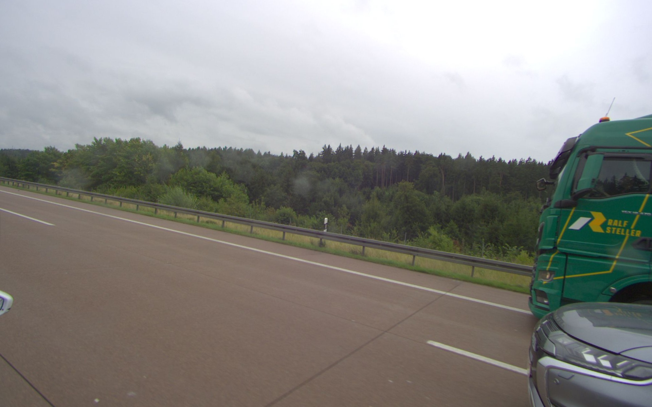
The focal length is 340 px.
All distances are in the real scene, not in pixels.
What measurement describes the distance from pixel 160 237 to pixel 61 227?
2800mm

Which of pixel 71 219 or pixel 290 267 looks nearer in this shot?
pixel 290 267

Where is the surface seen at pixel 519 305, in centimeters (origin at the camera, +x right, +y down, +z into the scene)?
(448, 210, 783)

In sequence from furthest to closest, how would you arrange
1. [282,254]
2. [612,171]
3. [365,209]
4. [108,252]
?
[365,209], [282,254], [108,252], [612,171]

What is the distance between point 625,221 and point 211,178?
47498mm

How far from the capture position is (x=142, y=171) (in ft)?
234

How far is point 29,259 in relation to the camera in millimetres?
5981

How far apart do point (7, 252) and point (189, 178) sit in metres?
44.4

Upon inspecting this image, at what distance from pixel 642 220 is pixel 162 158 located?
75.4 metres

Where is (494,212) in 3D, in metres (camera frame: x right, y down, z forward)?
(34.38, -0.10, 69.03)

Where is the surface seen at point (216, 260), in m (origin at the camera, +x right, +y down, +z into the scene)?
(-2.72, 1.14, 8.22)

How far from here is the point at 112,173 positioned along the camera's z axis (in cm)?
7198

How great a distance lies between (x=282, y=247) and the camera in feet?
42.7

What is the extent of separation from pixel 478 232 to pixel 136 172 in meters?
72.5

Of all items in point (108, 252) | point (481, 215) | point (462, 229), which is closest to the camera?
point (108, 252)

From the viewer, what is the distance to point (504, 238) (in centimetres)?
5915

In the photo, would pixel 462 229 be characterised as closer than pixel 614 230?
No

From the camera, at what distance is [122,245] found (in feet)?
28.7

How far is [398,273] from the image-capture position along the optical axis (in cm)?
1018

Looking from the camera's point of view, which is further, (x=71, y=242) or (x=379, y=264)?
(x=379, y=264)

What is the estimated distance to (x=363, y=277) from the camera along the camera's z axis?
8777 millimetres

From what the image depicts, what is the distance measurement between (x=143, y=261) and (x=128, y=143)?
282 ft

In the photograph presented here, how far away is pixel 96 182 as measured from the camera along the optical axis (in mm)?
77010
